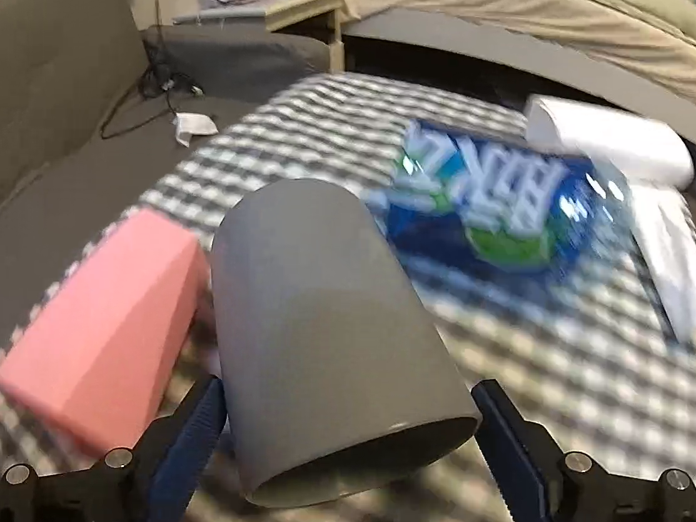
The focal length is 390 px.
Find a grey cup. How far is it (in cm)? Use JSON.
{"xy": [348, 393], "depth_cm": 8.2}
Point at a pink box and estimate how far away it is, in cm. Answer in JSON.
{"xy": [90, 365], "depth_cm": 10.1}
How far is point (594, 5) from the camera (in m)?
0.830
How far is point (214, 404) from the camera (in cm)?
10.0
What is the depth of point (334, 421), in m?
0.078
